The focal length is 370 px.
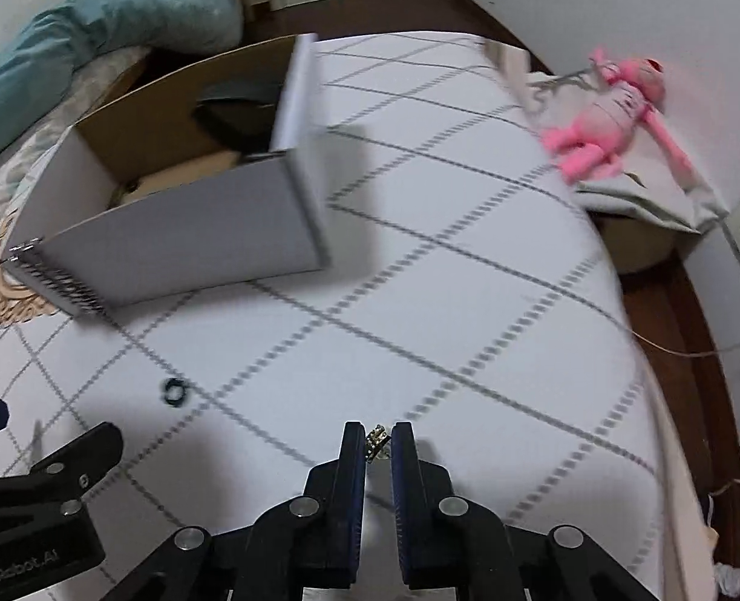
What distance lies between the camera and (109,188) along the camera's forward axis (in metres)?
0.23

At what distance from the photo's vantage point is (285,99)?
130 millimetres

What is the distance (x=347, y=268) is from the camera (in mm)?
174

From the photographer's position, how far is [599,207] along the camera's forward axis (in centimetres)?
43.8

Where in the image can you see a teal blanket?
(77, 42)

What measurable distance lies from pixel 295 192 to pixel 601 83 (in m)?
0.76

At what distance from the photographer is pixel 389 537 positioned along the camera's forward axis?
0.12 meters

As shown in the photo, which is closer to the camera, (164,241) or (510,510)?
(510,510)

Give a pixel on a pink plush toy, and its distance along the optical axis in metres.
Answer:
(616, 115), 0.502 metres

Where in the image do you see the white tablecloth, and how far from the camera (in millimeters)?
(471,315), 156 millimeters

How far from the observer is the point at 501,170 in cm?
19.5

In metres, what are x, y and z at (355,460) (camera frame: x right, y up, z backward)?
(-0.004, -0.043, -0.094)

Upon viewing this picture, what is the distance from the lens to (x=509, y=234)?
17.4cm

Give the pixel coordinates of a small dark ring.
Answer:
(175, 391)

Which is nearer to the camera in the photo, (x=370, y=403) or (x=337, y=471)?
(x=337, y=471)

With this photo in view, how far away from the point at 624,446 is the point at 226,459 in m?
0.17

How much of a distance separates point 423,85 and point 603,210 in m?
0.35

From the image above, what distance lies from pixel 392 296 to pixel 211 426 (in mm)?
99

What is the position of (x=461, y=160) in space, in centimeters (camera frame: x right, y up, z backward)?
(5.2, 8.2, -20.1)

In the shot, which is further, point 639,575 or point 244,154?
point 244,154

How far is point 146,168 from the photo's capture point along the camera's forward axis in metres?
0.23
